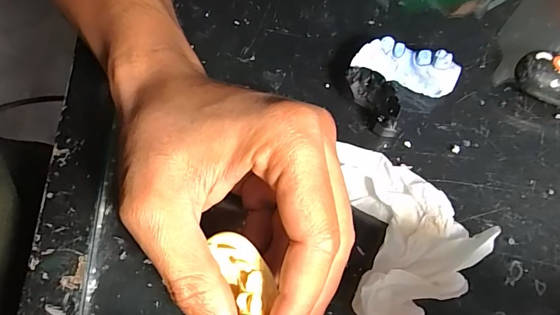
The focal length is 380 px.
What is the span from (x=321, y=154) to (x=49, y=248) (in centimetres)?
16.2

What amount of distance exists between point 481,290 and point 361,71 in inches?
5.24

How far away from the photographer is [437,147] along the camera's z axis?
230mm

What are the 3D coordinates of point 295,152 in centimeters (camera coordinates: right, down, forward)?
(0.5, -0.2, 13.7)

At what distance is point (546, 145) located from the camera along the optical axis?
0.230 m

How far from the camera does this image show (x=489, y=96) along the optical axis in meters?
0.242

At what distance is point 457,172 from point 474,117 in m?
0.039

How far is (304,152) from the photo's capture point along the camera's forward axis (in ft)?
0.452

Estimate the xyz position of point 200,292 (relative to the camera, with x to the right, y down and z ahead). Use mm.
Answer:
(-29, 49, 141)

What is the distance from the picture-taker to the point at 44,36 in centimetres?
123.0

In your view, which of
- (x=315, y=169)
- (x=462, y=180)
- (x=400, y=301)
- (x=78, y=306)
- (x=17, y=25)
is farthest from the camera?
(x=17, y=25)

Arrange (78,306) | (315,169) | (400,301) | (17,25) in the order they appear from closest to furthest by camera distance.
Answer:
(315,169), (400,301), (78,306), (17,25)

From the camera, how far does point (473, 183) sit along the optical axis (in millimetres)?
221

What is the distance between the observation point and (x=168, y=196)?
0.468 ft

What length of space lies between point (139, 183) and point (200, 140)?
0.090ft

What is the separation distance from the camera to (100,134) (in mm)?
235

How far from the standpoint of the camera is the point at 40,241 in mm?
208

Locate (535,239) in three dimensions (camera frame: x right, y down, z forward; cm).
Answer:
(13.8, 4.4, 20.7)

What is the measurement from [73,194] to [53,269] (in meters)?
0.041

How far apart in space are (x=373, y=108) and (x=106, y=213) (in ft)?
0.543

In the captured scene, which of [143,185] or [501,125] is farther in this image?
[501,125]

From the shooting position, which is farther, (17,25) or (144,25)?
(17,25)

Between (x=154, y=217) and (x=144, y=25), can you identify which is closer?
(x=154, y=217)
